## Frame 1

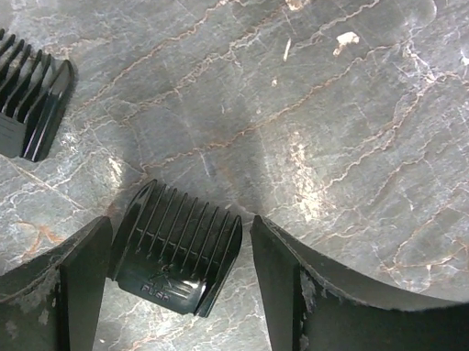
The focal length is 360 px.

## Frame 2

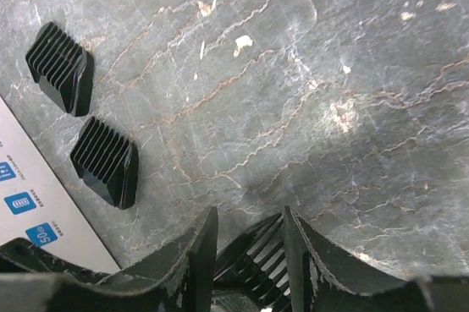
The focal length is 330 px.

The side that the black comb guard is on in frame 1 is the left.
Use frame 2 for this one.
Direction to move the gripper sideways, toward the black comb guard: left.
